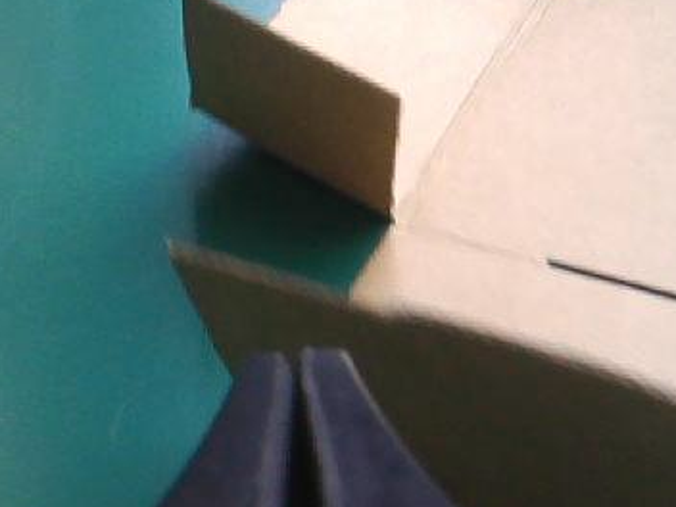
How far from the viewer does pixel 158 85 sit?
43.6 centimetres

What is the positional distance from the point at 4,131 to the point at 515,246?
0.23 m

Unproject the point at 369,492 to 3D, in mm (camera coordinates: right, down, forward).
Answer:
(3, 21, 85)

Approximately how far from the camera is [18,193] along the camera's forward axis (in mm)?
385

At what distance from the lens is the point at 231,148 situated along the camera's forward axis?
40.4 centimetres

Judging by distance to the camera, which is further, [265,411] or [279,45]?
[279,45]

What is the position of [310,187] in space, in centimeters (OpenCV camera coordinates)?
(-1.1, -2.7, 38.7)

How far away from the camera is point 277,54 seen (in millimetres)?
338

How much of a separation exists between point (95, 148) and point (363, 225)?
0.409 feet

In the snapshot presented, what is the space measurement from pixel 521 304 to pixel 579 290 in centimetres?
2.2

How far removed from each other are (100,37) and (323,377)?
39.4 centimetres

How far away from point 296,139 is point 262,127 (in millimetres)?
18

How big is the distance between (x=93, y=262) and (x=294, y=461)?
27.4cm

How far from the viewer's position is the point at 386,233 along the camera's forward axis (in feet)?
1.21

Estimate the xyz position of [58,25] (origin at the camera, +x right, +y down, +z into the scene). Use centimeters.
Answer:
(-14.3, -11.6, 47.1)

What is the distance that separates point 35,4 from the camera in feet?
1.59

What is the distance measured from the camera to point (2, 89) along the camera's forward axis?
0.43m

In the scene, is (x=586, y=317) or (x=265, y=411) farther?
(x=586, y=317)

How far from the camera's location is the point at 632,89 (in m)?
0.43

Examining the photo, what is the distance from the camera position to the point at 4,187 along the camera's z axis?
1.271 feet

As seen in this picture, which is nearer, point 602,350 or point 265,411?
point 265,411
